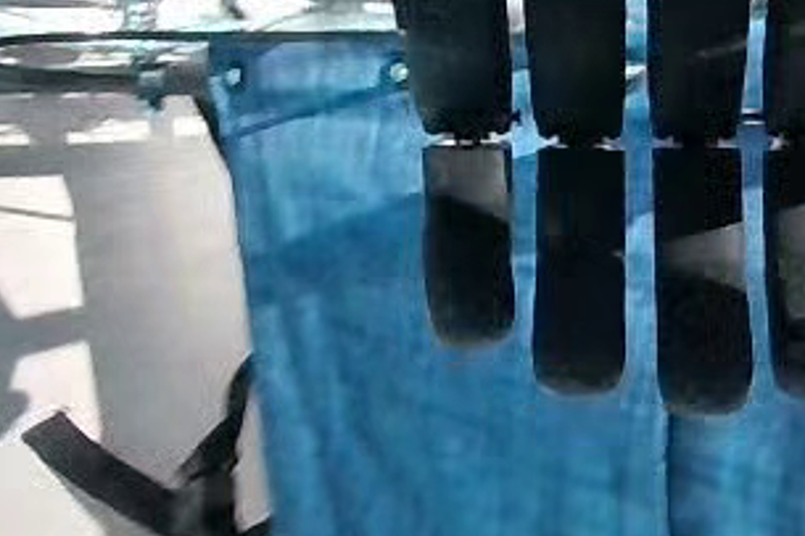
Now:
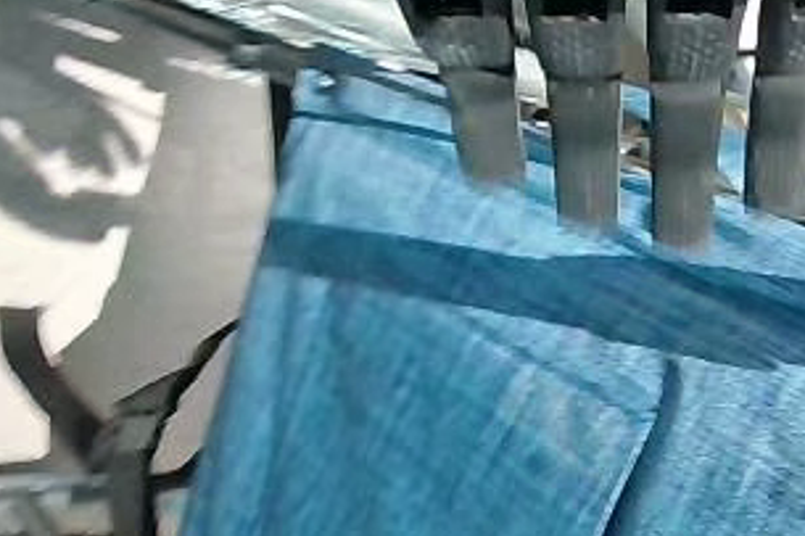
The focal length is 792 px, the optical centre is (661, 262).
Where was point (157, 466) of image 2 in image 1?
[242, 520]
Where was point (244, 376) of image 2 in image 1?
[275, 402]
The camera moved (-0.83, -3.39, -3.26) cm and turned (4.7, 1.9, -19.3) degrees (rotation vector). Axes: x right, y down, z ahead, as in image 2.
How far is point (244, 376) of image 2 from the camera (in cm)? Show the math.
Match in image 1: (275, 402)
Lens distortion: small
With the camera's turn undone = (275, 402) rotated by (-4.7, -1.9, 19.3) degrees = (201, 327)
Parallax in y = 327 - 376 = -49 px
Pixels from centre = 327 - 262 = 65 px
Depth = (focal length * move down - pixels from centre * move ahead) / parallax = (792 * (-3.39) - 65 * (-3.26)) / (-49) = (-2684.88 - (-211.9)) / (-49) = -2472.98 / (-49) = 50.5 cm
